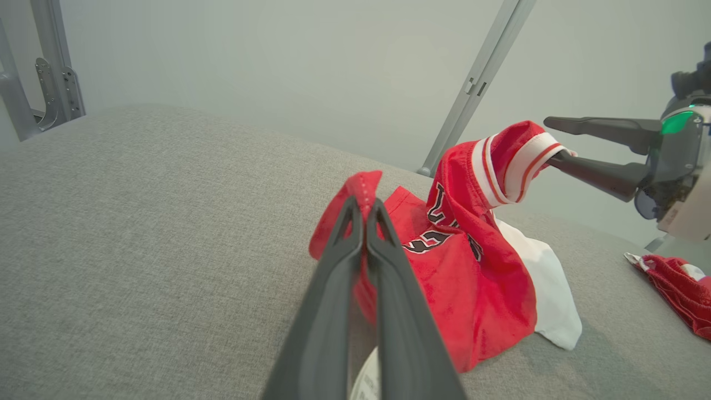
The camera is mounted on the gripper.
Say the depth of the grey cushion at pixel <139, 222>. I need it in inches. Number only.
8.4

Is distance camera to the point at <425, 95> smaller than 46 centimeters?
No.

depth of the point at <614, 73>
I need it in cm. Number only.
62.3

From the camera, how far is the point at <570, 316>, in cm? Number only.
24.5

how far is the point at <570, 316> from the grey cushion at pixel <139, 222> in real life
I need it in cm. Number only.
38.6

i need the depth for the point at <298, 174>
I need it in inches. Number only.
12.8

